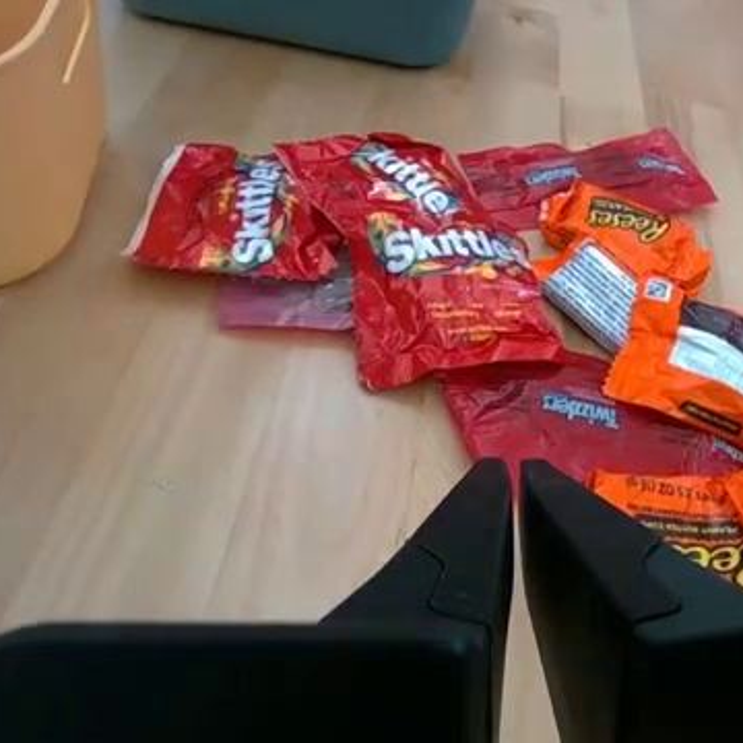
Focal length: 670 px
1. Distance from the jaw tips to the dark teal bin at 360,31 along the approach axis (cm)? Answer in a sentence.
The approach-axis offset between the TCP and the dark teal bin at 360,31 is 27.0cm.
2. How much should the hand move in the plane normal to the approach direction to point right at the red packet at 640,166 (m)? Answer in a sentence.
The sideways and vertical offset from the gripper's axis to the red packet at 640,166 is 0.077m to the right and 0.042m up.
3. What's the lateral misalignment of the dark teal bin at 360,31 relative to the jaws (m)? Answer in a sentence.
Relative to the jaws, the side-to-side position of the dark teal bin at 360,31 is 0.058m to the left.
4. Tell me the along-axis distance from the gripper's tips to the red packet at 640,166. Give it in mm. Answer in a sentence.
The gripper's remaining advance to be level with the red packet at 640,166 is 237mm.
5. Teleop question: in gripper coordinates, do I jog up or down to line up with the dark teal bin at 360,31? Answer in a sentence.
To aim directly at the dark teal bin at 360,31, the end effector must shift, in its own frame, up.
